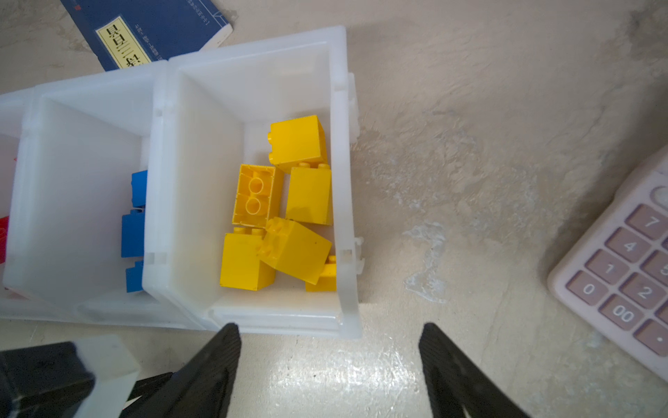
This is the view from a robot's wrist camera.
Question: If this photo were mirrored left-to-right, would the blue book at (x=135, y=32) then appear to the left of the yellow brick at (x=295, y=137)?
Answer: no

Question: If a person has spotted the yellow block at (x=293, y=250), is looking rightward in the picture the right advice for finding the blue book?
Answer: no

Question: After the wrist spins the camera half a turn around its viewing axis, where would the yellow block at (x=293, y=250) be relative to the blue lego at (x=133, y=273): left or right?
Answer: left

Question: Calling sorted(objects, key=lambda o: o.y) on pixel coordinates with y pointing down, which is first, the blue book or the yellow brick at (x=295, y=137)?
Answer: the blue book

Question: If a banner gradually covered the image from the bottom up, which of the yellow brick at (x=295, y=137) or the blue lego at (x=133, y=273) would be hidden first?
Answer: the blue lego

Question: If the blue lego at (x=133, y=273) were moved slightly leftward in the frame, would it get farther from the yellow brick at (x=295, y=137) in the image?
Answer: yes

